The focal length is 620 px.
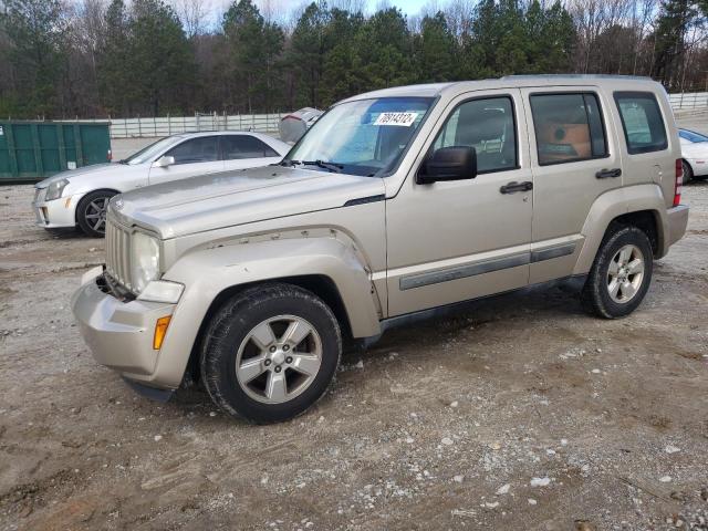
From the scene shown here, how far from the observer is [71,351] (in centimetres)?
475

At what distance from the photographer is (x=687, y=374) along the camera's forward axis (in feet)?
13.6

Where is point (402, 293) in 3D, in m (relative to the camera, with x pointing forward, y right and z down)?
(3.91, 0.30, 0.18)

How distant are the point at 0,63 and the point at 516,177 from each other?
71.1 m

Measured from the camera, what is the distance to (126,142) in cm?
3969

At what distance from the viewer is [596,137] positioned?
4.77 m

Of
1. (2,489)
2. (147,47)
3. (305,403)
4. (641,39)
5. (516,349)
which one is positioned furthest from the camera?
(641,39)

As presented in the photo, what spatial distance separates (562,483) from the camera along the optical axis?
296cm

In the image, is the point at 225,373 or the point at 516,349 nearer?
the point at 225,373

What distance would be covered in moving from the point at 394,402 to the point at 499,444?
736mm

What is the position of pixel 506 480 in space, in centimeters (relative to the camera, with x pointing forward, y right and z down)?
(299, 73, 104)

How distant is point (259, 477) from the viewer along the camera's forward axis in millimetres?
3070

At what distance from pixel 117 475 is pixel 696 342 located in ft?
13.6

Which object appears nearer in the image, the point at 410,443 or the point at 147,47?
the point at 410,443

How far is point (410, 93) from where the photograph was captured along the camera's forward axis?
4324 mm

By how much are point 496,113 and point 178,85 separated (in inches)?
2595

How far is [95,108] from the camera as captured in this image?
224 ft

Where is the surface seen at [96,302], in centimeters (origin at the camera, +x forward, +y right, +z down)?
(351, -146, 21)

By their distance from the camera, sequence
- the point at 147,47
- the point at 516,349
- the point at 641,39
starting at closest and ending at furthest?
the point at 516,349 → the point at 147,47 → the point at 641,39

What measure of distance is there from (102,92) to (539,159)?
2696 inches

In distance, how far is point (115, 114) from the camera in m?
64.4

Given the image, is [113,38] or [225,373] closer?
[225,373]

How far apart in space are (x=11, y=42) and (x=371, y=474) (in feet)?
232
